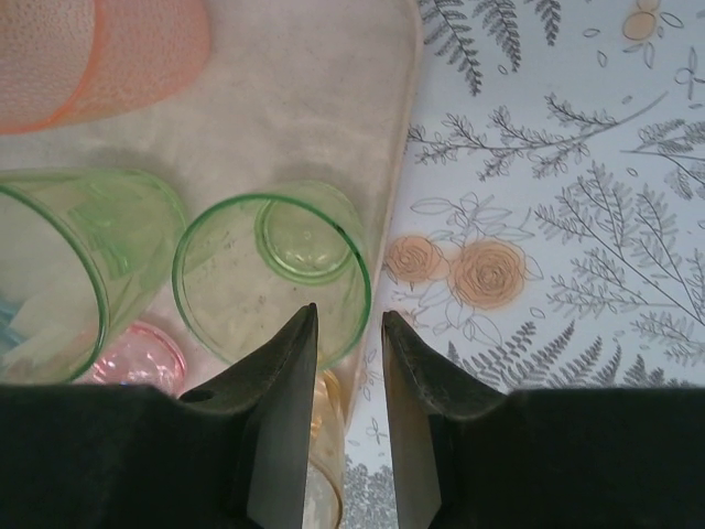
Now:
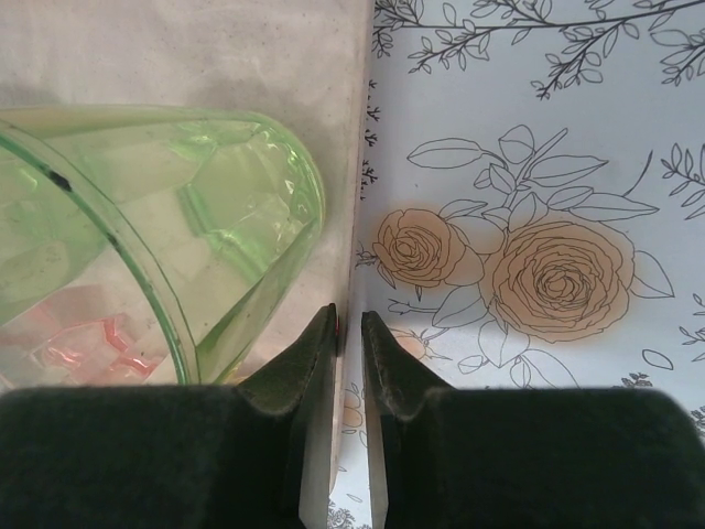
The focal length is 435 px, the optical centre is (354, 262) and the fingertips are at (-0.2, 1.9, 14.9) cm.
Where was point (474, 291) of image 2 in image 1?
[444, 283]
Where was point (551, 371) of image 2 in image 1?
[485, 327]
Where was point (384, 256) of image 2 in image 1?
[392, 264]
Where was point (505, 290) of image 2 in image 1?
[461, 281]
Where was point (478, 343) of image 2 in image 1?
[445, 314]
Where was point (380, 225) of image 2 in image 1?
[391, 245]
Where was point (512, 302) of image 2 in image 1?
[465, 287]
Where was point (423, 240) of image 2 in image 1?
[416, 254]
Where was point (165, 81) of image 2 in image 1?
[259, 155]
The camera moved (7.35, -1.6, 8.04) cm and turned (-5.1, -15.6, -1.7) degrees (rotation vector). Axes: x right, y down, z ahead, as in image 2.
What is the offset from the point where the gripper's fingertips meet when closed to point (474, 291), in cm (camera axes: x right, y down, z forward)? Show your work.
Match in image 1: (444, 283)
Lens distortion: small
Corrected for the turn = (444, 283) rotated by (5.1, 15.6, 1.7) degrees = (578, 249)
Shift in x = 578 − 474 = 104 px
Pixels from centre = 578 − 354 = 224 px
Depth = (focal length × move right − pixels from centre × move ahead) / shift = (435 × 7.35 − 224 × 8.04) / 104 = (3197.25 − 1800.96) / 104 = 1396.29 / 104 = 13.4 cm
Right of the camera = (x − centre x) × depth / focal length = (474 − 354) × 13.4 / 435 = 3.7 cm
Down from the camera = (y − centre y) × depth / focal length = (291 − 262) × 13.4 / 435 = 0.9 cm
From the fingertips = (right, down, depth) − fingertips = (3.7, 0.9, 13.4) − (-0.2, 1.9, 14.9) = (3.9, -1.0, -1.5) cm
Between the fingers? maybe
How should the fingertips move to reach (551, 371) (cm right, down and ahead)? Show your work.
Match in image 1: (485, 327)
Lens distortion: small
Corrected for the turn = (485, 327) rotated by (5.1, 15.6, 1.7) degrees = (626, 300)
Shift in x = 626 − 551 = 75 px
Pixels from centre = 626 − 354 = 272 px
Depth = (focal length × move right − pixels from centre × move ahead) / shift = (435 × 7.35 − 272 × 8.04) / 75 = (3197.25 − 2186.88) / 75 = 1010.37 / 75 = 13.5 cm
Right of the camera = (x − centre x) × depth / focal length = (551 − 354) × 13.5 / 435 = 6.1 cm
Down from the camera = (y − centre y) × depth / focal length = (371 − 262) × 13.5 / 435 = 3.4 cm
From the fingertips = (right, down, depth) − fingertips = (6.1, 3.4, 13.5) − (-0.2, 1.9, 14.9) = (6.3, 1.5, -1.4) cm
Between the fingers? no
